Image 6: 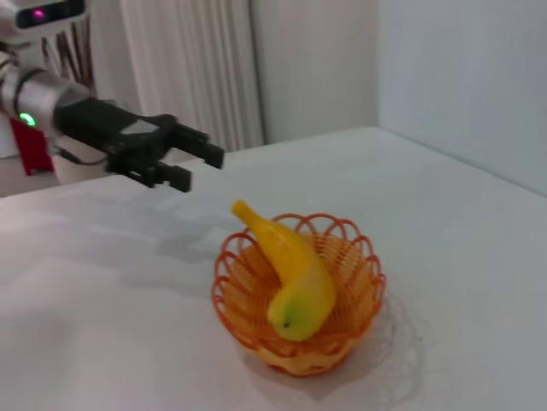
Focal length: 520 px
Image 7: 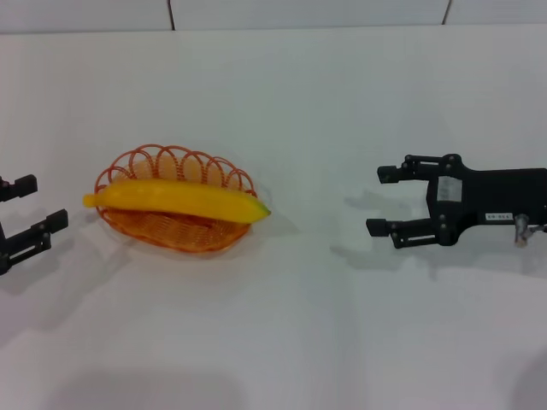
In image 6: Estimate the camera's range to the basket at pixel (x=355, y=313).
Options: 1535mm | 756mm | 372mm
372mm

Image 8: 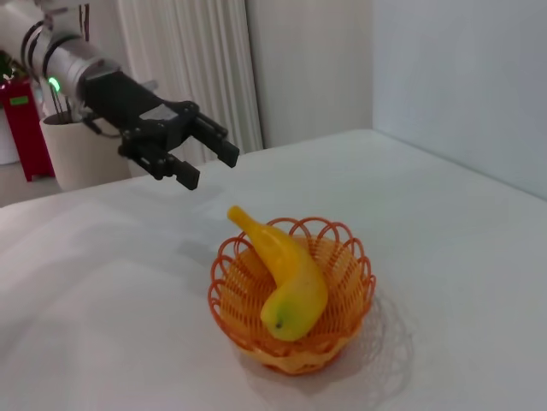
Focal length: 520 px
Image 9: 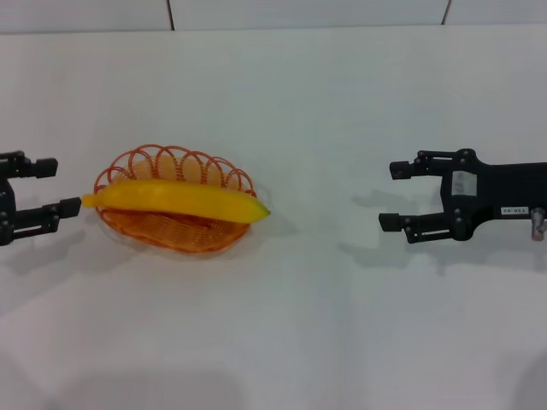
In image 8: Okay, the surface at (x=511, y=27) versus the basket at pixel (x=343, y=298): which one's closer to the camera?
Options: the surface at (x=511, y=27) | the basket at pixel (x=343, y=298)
the basket at pixel (x=343, y=298)

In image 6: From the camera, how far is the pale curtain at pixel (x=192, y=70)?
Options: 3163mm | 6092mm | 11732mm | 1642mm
1642mm

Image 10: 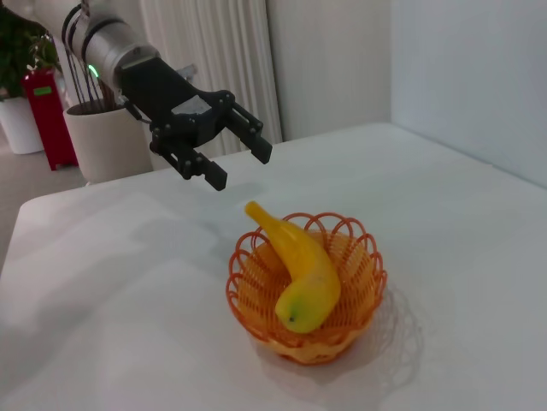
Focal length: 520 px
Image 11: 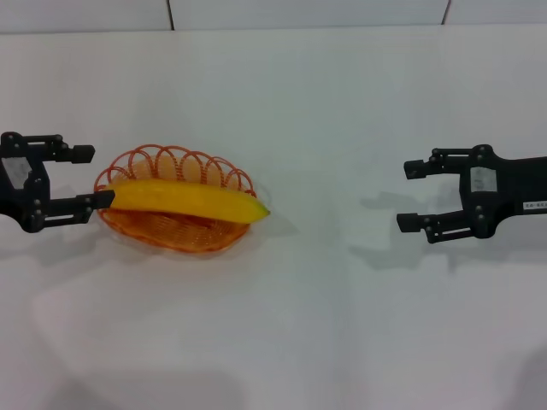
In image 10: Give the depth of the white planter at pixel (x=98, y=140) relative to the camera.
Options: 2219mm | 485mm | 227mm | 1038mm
2219mm

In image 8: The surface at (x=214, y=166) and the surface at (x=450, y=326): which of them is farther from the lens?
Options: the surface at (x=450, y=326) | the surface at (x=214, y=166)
the surface at (x=214, y=166)

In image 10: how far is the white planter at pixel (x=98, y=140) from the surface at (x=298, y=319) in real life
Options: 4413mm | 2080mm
2080mm

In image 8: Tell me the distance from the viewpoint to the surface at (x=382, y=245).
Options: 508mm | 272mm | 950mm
508mm

